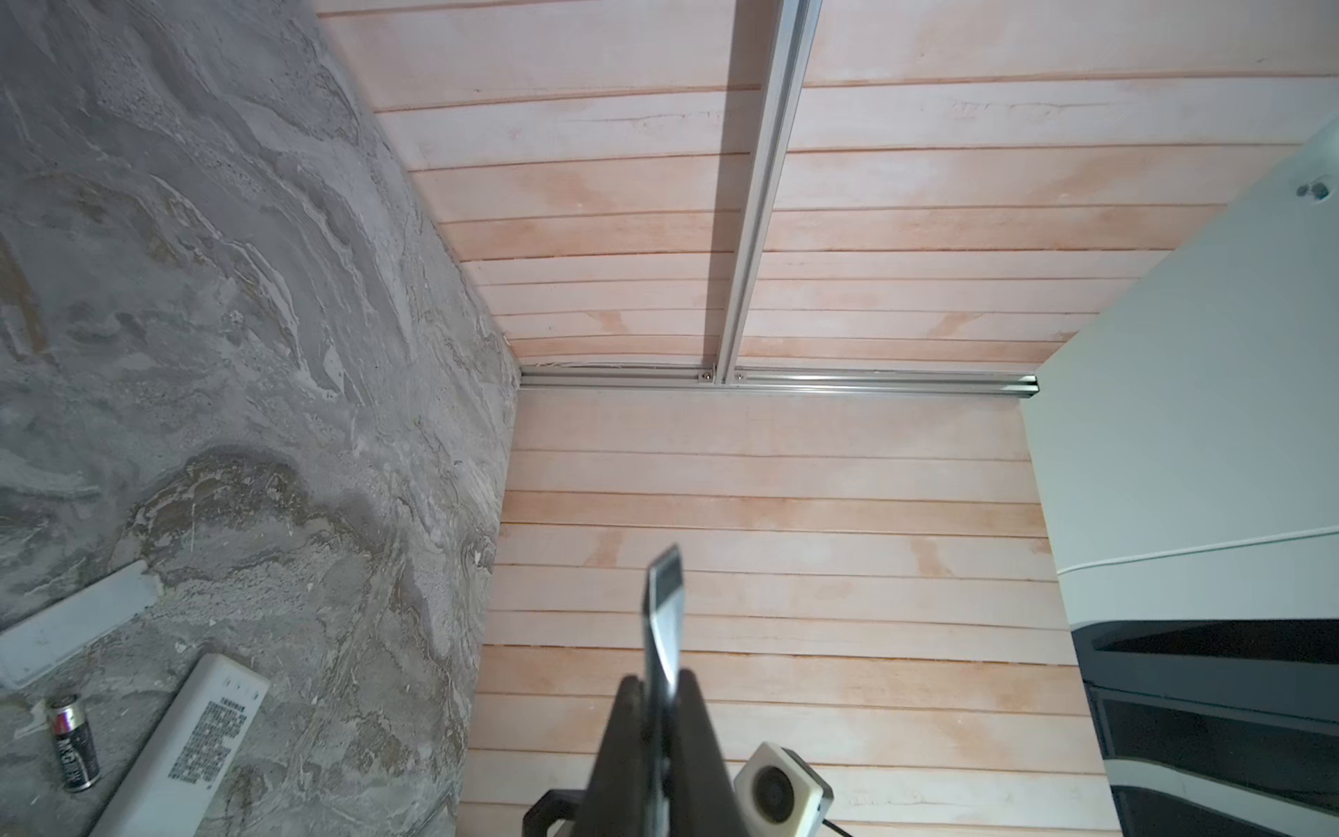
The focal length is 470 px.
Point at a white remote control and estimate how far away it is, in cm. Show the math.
Location: (178, 771)
Opposite edges: (148, 740), (220, 783)
Size in pixels = √((220 − 148)² + (783 − 740)²) = 84 px
Physical size ≈ 4.6 cm
Distance from the camera = focal length × physical size / size in pixels = 470 × 4.6 / 84 = 25.7 cm
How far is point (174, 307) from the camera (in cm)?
26.2
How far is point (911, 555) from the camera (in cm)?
80.2
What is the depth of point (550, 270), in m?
0.665
